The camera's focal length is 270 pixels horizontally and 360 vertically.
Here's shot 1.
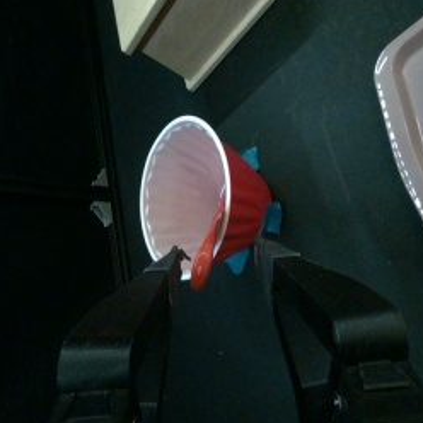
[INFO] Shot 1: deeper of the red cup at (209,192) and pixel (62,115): Pixel (62,115)
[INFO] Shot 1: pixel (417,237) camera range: 7.9 inches
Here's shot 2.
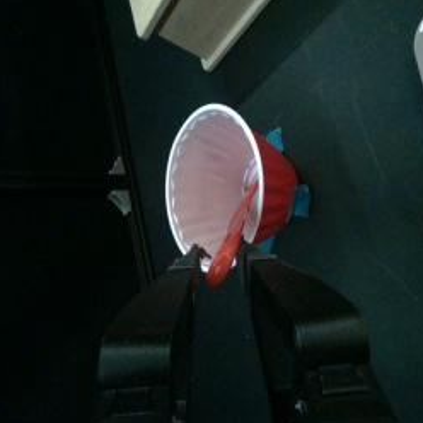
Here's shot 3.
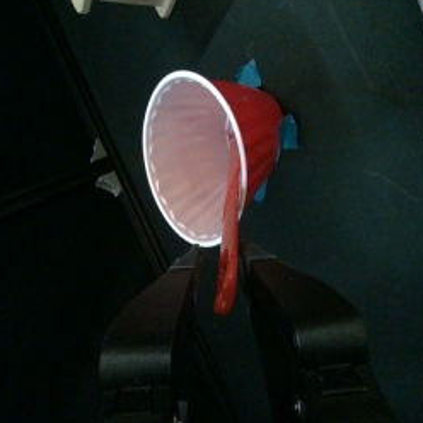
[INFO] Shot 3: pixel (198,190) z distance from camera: 9.7 inches
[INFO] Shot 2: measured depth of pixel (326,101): 9.7 inches
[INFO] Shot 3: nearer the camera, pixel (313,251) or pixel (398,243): Pixel (398,243)
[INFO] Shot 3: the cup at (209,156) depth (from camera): 10.4 inches
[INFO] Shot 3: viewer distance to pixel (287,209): 10.8 inches
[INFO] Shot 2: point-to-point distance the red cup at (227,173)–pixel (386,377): 7.8 inches
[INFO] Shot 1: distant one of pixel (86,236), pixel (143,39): Pixel (86,236)
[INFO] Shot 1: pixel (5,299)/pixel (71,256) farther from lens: Pixel (71,256)
